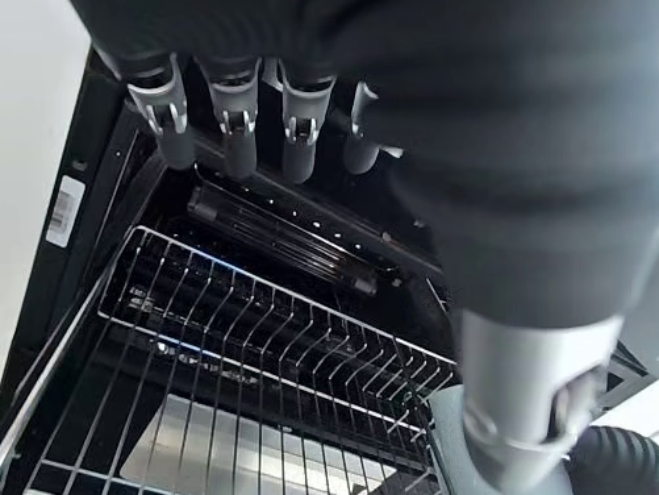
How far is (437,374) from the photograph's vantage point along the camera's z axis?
431mm

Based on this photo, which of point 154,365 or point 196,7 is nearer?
point 196,7

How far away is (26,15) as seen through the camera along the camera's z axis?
0.755 feet

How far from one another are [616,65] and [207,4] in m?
0.06

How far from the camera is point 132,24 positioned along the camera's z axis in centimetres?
7.4

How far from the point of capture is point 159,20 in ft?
0.23

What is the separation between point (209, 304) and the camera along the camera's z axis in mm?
363

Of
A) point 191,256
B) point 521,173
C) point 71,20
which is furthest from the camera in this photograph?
point 191,256

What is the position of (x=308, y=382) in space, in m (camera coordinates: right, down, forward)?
(-0.022, 0.140, 0.417)

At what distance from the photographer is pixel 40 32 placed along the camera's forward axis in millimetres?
235

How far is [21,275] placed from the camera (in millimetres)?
319

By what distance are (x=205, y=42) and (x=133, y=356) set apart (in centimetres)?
32.8

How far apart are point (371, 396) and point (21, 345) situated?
1.130 ft

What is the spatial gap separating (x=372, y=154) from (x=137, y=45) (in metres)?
0.10

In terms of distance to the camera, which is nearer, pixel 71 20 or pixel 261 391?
pixel 71 20

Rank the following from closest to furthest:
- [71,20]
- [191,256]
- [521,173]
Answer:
[521,173] → [71,20] → [191,256]

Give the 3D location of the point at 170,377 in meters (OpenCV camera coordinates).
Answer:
(-0.141, 0.115, 0.350)

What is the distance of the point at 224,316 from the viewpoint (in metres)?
0.37

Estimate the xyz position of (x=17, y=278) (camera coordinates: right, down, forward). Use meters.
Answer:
(-0.255, 0.025, 0.320)

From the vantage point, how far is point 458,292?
0.07 metres

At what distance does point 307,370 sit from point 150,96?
34.4cm

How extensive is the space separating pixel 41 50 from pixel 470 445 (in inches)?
11.75

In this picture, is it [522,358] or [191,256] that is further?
[191,256]
